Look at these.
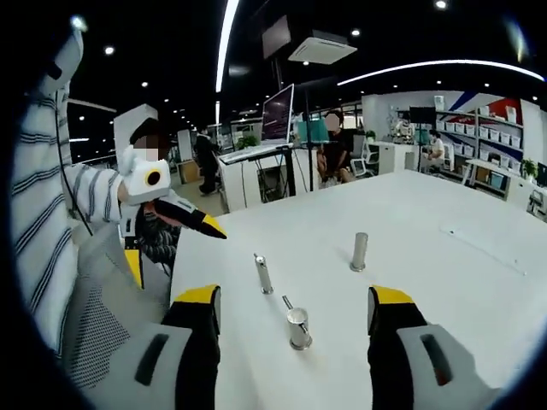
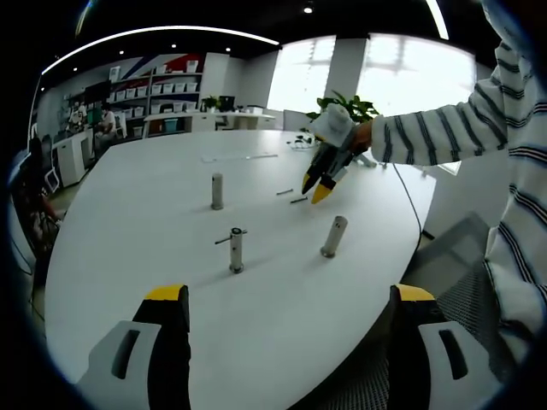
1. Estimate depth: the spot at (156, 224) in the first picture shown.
28.2 inches
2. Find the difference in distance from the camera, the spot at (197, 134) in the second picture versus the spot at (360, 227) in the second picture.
20.5 inches
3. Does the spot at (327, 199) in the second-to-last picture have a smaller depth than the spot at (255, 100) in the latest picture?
Yes
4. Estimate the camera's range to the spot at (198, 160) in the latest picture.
20.3 inches
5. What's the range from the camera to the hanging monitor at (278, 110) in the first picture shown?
27.8 inches
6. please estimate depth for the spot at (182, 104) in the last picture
144.1 inches
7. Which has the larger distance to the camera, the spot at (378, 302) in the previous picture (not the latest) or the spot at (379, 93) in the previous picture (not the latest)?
The spot at (379, 93) in the previous picture (not the latest)
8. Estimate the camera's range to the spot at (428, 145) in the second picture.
9.5 inches
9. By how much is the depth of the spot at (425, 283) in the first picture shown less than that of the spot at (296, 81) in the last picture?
115.6 inches
